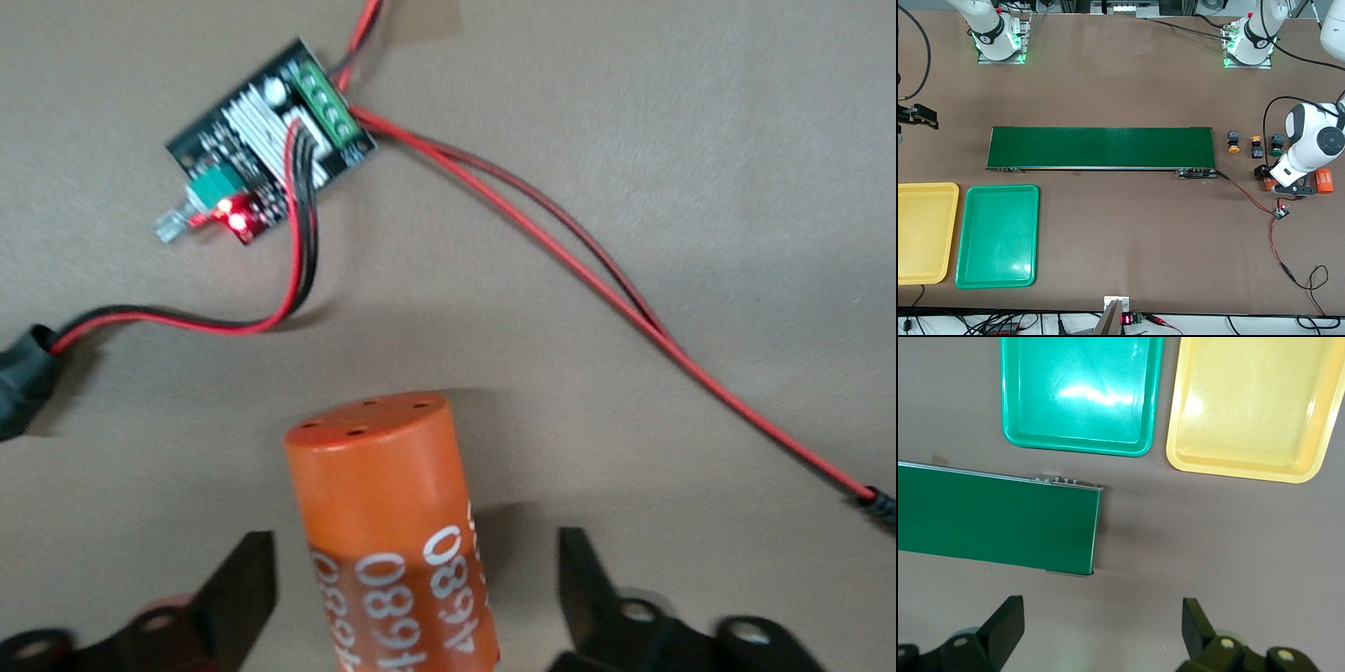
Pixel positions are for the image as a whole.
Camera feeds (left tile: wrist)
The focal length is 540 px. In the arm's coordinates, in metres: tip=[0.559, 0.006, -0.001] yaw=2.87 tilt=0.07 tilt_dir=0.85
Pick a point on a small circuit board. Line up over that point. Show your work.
Small circuit board: at (273, 140)
Spot straight below the gripper: (418, 547)
Error right in the picture ≈ -0.036 m
Error up in the picture ≈ 0.120 m
Picture right, in the arm's axes = (cos(yaw), sin(yaw)) = (cos(2.87), sin(2.87)) = (-0.963, 0.268)
Picture up, in the arm's axes = (-sin(yaw), cos(yaw)) = (-0.268, -0.963)
Move = error right * picture right + error up * picture up = -0.036 * (-0.963, 0.268) + 0.120 * (-0.268, -0.963) = (0.003, -0.125) m
Target = tip + move = (0.559, 0.006) + (0.003, -0.125) = (0.562, -0.119) m
Distance to move = sqrt(0.003^2 + (-0.125)^2) = 0.125 m
Lined up before the move (within 0.02 m)? 0.125 >= 0.02, so no
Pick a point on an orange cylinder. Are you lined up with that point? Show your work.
Orange cylinder: at (401, 539)
Spot straight below the gripper: (418, 547)
Error right in the picture ≈ -0.001 m
Error up in the picture ≈ 0.018 m
Picture right, in the arm's axes = (cos(yaw), sin(yaw)) = (cos(2.87), sin(2.87)) = (-0.963, 0.268)
Picture up, in the arm's axes = (-sin(yaw), cos(yaw)) = (-0.268, -0.963)
Move = error right * picture right + error up * picture up = -0.001 * (-0.963, 0.268) + 0.018 * (-0.268, -0.963) = (-0.004, -0.018) m
Target = tip + move = (0.559, 0.006) + (-0.004, -0.018) = (0.555, -0.012) m
Distance to move = sqrt((-0.004)^2 + (-0.018)^2) = 0.018 m
Lined up (within 0.02 m)? 0.018 < 0.02, so yes
